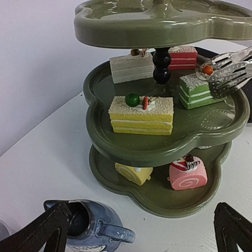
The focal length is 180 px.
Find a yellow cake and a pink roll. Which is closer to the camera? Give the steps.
Yellow cake: pixel (141, 114), depth ≈ 17.7 cm
Pink roll: pixel (188, 174), depth ≈ 25.0 cm
Compare the depths: 17.7 < 25.0
Closer: yellow cake
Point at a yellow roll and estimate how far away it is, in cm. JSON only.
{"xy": [134, 173], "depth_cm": 26.6}
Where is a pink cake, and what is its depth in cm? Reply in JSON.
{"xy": [183, 57], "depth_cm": 27.5}
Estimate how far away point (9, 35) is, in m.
0.296
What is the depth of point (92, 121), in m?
0.207
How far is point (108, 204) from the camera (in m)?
0.280
